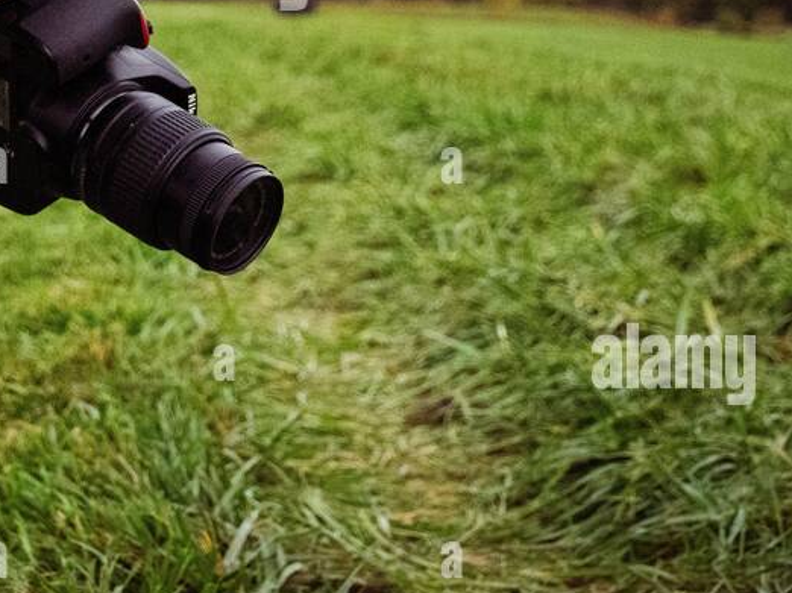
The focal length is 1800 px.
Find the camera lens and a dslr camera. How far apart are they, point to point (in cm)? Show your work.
Camera lens: at (175, 182), depth ≈ 89.1 cm
Dslr camera: at (108, 122), depth ≈ 92.2 cm
Offset in the image plane ≈ 4.6 cm
Depth offset = 92.2 - 89.1 = 3.1 cm
Distance = √(offset in the image plane² + depth offset²) = √(4.6² + 3.1²) = 5.5 cm
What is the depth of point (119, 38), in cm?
95.6
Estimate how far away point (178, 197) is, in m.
0.89
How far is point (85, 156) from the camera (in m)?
0.92
